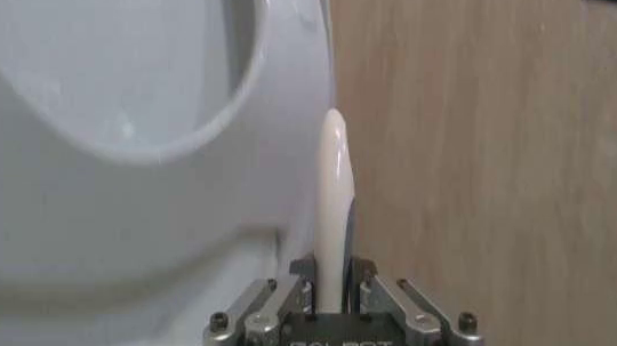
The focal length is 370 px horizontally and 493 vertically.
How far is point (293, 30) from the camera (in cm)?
32.9
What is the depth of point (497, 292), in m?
0.53
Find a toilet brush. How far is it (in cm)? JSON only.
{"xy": [334, 207], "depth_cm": 19.2}
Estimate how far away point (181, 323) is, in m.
0.28
